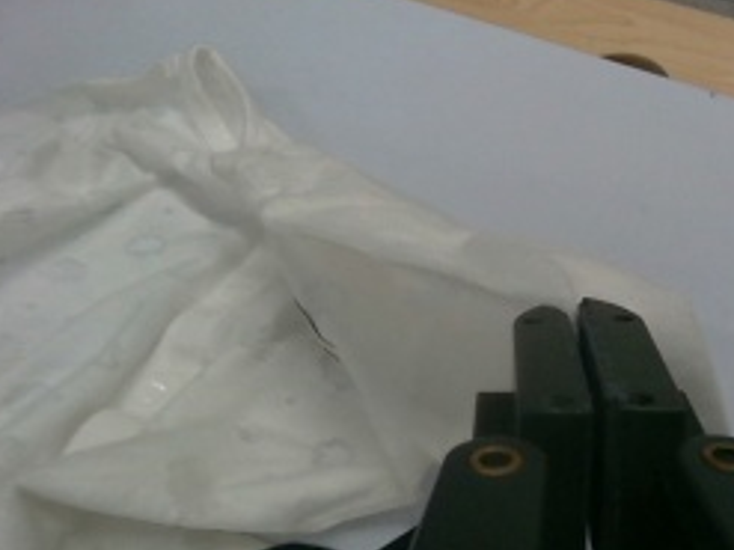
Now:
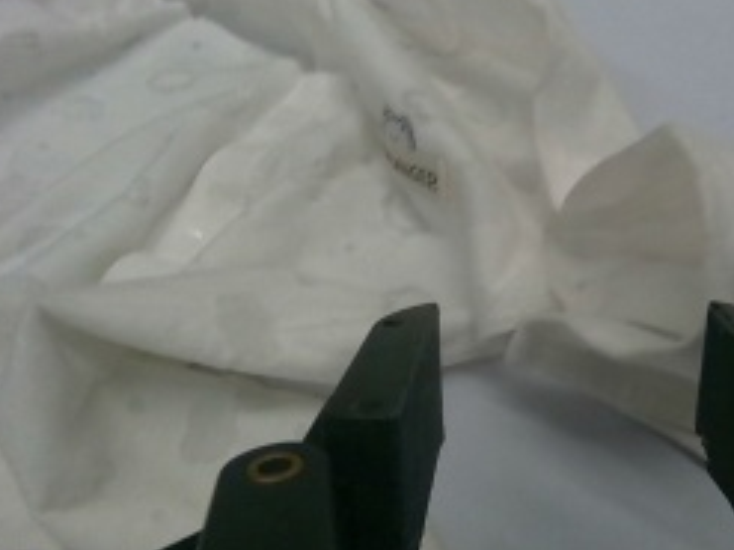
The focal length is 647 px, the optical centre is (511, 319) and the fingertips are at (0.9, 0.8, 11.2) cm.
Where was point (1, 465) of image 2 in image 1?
out of view
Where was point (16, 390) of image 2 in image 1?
out of view
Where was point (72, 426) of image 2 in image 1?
out of view
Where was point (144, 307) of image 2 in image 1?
[105, 477]
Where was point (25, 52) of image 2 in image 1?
[20, 225]
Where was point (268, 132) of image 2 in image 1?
[225, 296]
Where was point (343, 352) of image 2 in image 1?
[274, 506]
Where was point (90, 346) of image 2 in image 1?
[60, 509]
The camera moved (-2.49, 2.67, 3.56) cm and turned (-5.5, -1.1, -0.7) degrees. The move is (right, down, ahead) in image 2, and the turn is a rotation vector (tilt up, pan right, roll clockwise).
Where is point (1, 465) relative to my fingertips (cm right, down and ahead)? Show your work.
Match in image 1: out of view, so can't triangulate
Estimated depth: about 14.3 cm
Right of the camera = (x - centre x) * depth / focal length = (1 - 511) * 14.3 / 647 = -11.3 cm
Down from the camera = (y - centre y) * depth / focal length = (465 - 319) * 14.3 / 647 = 3.2 cm
From the fingertips = (right, down, depth) - fingertips = (-11.3, 3.2, 14.3) - (0.9, 0.8, 11.2) = (-12.2, 2.4, 3.1) cm
Between the fingers? no
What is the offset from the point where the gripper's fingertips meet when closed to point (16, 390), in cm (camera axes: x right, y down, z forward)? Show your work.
Match in image 1: out of view, so can't triangulate
Estimated depth: about 14.0 cm
Right of the camera = (x - centre x) * depth / focal length = (16 - 511) * 14.0 / 647 = -10.7 cm
Down from the camera = (y - centre y) * depth / focal length = (390 - 319) * 14.0 / 647 = 1.5 cm
From the fingertips = (right, down, depth) - fingertips = (-10.7, 1.5, 14.0) - (0.9, 0.8, 11.2) = (-11.6, 0.7, 2.8) cm
Between the fingers? no
